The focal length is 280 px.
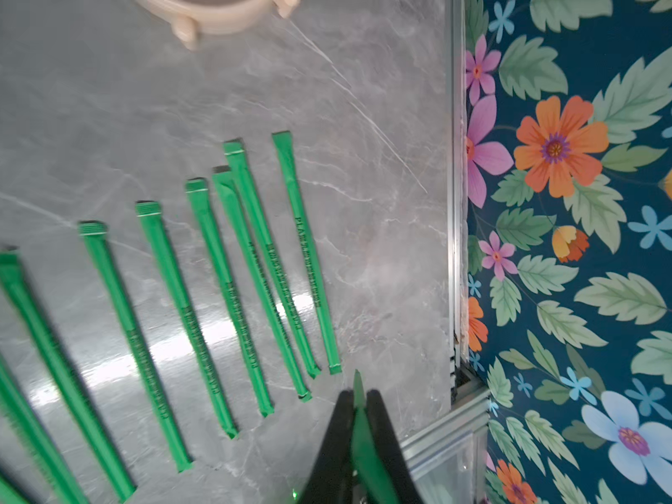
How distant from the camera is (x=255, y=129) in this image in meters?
0.221

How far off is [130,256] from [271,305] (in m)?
0.115

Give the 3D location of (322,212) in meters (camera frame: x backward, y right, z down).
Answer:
(-0.262, -0.011, -0.034)

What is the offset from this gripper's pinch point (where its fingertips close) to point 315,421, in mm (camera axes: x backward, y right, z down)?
(-240, -28, 135)

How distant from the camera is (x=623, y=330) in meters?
0.243

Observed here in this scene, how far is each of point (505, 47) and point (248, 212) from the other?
0.964 feet

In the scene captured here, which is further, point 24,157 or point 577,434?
point 577,434

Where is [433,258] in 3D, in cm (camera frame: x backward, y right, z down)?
(-32.5, 11.6, 0.7)

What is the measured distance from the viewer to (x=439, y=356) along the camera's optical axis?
375 mm

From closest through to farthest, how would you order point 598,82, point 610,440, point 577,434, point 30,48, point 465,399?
point 30,48 → point 598,82 → point 610,440 → point 577,434 → point 465,399

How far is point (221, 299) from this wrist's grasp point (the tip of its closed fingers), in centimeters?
18.9

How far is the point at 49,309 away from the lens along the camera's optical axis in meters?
0.213

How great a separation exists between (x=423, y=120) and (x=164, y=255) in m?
0.253

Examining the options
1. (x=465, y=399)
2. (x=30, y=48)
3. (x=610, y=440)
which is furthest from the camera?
(x=465, y=399)

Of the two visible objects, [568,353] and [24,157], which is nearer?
[24,157]

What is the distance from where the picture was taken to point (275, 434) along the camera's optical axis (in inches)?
12.59

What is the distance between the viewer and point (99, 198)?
0.203m

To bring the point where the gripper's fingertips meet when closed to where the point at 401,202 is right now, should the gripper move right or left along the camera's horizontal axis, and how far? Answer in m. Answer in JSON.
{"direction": "right", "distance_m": 0.063}

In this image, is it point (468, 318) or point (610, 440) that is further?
point (468, 318)

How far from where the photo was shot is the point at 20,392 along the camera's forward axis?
224mm

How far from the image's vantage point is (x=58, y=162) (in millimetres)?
190

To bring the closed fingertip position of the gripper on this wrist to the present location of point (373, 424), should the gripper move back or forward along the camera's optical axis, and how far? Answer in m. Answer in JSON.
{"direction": "back", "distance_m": 0.019}

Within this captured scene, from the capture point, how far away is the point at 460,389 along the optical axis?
1.466ft

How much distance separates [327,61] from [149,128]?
138 mm

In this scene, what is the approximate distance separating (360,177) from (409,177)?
0.179 ft

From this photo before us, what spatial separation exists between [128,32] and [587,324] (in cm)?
43.9

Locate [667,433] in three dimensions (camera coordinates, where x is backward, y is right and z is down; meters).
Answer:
(-0.232, 0.288, 0.148)
